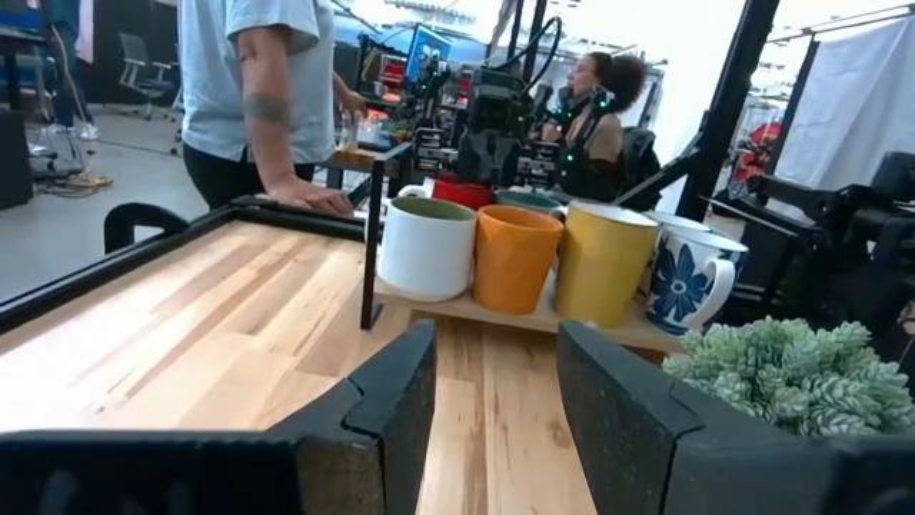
Find the true width of the orange mug at (519, 233). In millimeters, please. Just the number.

76

Which is farther out, the yellow mug at (608, 235) or the red mug at (465, 193)?

red mug

What's the span of the orange mug at (519, 233) along its longest direction? In millimeters, please. Just the number.

123

